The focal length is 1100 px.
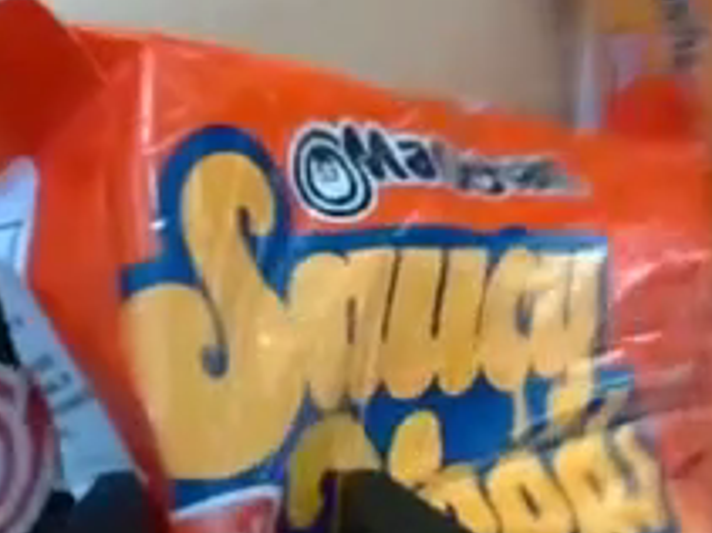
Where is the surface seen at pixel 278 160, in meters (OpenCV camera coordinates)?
(-0.007, -0.010, 0.101)

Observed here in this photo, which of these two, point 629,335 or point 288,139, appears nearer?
point 288,139

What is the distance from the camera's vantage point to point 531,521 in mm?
120

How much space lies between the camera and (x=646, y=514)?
0.132 m

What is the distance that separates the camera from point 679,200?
5.76 inches

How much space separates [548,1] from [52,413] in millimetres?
133

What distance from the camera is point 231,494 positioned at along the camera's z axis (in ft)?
0.295

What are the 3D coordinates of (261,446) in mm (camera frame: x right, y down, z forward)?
(-8, 15, 93)

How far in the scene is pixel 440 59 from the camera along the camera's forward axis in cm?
18.3

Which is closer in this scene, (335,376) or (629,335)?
(335,376)

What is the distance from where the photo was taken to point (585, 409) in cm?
12.8

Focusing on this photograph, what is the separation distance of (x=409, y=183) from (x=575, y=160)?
0.029 metres

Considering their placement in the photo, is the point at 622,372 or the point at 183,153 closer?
the point at 183,153

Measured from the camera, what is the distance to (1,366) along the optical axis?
94mm

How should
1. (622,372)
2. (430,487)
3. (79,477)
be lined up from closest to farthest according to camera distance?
(79,477) < (430,487) < (622,372)

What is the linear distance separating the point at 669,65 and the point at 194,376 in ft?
0.341

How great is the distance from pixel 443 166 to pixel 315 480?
0.037 m

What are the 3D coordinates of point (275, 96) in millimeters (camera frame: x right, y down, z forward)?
(-8, -16, 102)

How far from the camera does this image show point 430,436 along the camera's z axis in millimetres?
112

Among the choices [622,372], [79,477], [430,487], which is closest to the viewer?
[79,477]

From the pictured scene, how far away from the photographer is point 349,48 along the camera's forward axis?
6.72 inches

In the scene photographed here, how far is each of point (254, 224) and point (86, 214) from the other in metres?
0.015
